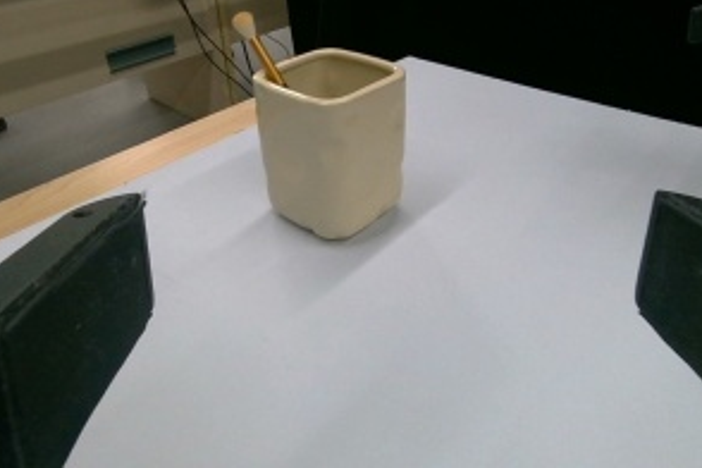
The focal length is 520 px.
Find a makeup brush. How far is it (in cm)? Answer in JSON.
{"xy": [242, 22], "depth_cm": 32.4}
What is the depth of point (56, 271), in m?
0.068
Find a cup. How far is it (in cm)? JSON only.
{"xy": [330, 115], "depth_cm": 30.1}
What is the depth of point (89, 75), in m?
1.409
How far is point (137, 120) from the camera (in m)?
1.965
